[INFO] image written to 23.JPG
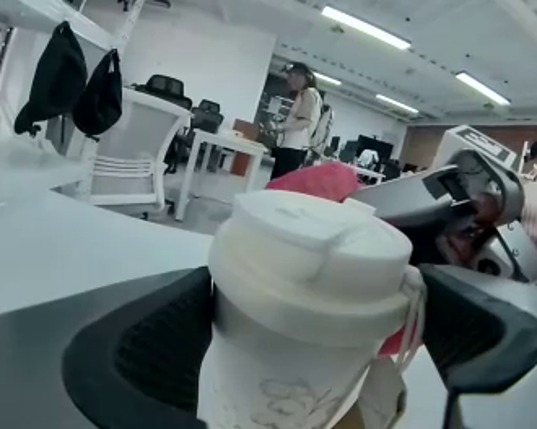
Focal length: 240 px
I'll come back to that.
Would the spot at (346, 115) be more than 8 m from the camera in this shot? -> No
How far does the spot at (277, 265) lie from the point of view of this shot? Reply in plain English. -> 0.09 m, roughly.
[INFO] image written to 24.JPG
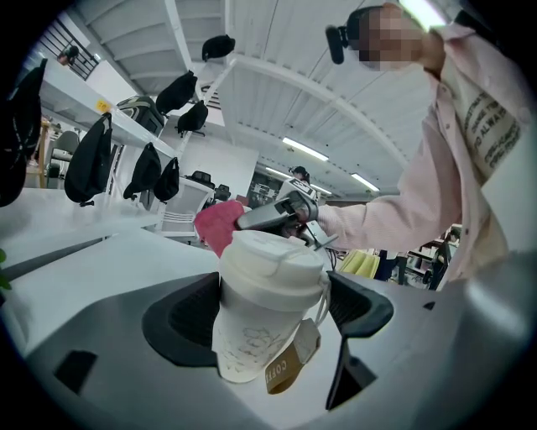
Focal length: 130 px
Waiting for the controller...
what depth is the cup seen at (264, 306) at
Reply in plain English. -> Estimated at 0.07 m.
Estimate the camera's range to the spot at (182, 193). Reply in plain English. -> It's roughly 0.86 m from the lens.
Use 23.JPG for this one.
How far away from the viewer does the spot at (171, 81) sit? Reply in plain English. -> Around 1.97 m.
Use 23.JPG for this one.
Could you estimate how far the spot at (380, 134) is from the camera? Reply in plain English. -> 4.69 m, roughly.
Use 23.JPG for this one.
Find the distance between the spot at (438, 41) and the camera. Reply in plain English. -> It's roughly 2.36 m from the lens.
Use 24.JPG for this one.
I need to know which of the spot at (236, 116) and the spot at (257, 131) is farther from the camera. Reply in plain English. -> The spot at (257, 131), by depth.
